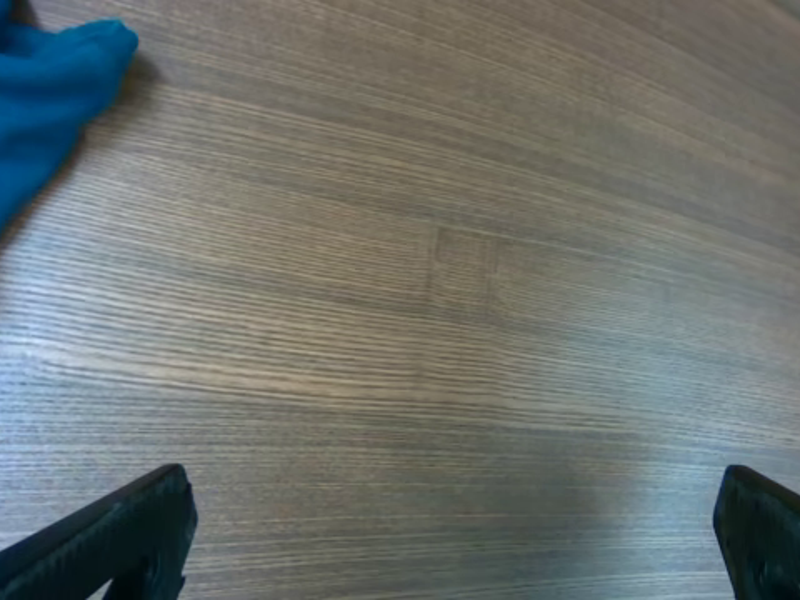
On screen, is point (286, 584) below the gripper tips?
yes

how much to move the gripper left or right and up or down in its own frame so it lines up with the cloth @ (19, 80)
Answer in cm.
15.6 centimeters left / 5.9 centimeters up

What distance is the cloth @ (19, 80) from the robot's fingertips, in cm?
21.5 centimeters

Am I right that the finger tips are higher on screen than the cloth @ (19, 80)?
no

